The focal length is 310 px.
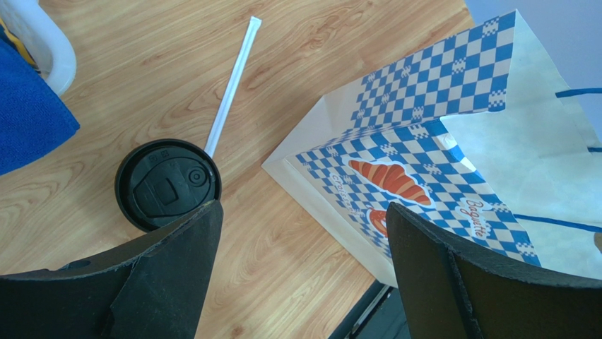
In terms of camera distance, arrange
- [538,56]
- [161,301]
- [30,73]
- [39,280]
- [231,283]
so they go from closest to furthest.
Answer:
[39,280]
[161,301]
[30,73]
[538,56]
[231,283]

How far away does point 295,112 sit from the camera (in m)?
0.444

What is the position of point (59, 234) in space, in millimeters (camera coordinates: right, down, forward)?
(-250, 63, 307)

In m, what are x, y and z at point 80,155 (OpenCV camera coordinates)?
(-0.238, -0.017, 0.318)

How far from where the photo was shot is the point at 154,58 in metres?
0.357

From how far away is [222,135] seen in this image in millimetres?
391

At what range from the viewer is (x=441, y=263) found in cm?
8.9

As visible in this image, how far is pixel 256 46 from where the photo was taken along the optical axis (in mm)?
420

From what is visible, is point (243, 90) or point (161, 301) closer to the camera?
point (161, 301)

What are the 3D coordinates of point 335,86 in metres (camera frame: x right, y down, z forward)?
(0.046, -0.135, 0.481)

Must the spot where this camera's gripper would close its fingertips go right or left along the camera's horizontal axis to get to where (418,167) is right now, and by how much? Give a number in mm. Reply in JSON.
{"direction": "right", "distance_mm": 83}

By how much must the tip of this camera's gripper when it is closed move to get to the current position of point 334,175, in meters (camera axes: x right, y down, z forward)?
(0.030, -0.015, 0.155)

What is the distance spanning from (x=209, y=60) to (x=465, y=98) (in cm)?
30.3

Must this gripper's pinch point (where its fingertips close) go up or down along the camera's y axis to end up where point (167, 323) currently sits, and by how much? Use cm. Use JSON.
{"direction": "down", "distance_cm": 2.8}

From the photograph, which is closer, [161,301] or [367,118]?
[161,301]

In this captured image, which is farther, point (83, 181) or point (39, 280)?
point (83, 181)

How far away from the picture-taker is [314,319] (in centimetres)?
44.1

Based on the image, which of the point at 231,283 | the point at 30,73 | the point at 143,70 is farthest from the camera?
the point at 231,283

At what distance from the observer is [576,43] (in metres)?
0.590

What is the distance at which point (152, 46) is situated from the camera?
0.358 m

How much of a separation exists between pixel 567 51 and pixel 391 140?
64.6 centimetres

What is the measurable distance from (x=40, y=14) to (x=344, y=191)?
290 millimetres

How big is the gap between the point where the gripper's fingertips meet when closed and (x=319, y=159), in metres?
0.155

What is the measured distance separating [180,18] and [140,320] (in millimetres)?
391

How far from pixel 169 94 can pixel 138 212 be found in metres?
0.174

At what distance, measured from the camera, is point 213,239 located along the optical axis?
0.138 m

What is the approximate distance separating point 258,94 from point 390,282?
343 mm
